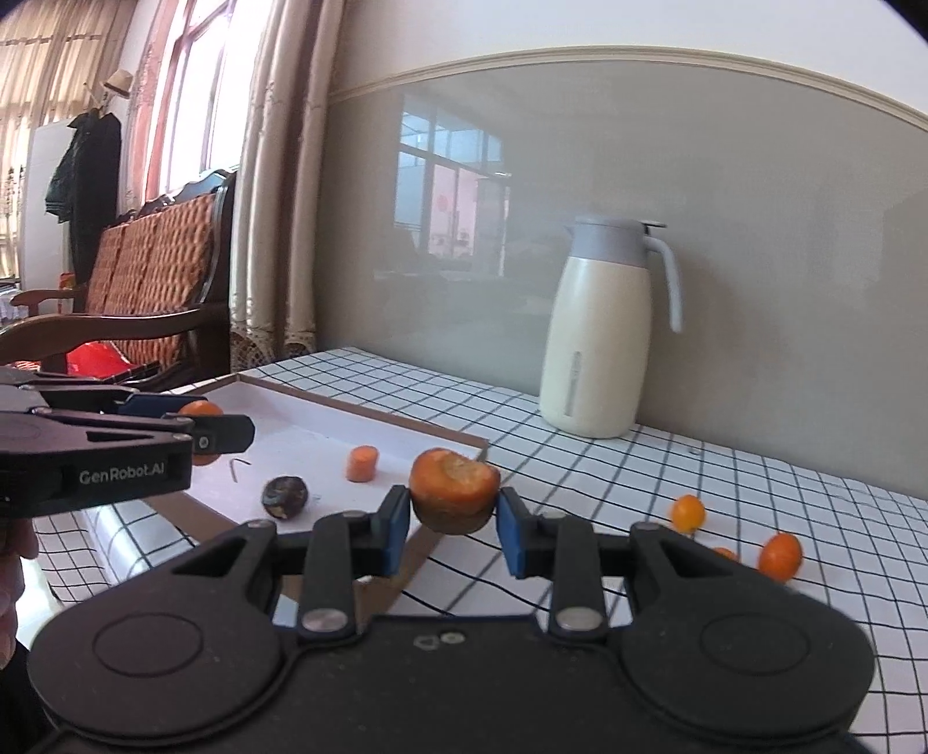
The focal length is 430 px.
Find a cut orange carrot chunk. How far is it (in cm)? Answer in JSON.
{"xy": [362, 459], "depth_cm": 37.9}
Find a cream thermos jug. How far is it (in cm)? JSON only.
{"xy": [601, 318], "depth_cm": 48.1}
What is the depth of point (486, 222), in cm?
65.6
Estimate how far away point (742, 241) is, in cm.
45.8
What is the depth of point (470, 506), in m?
0.140
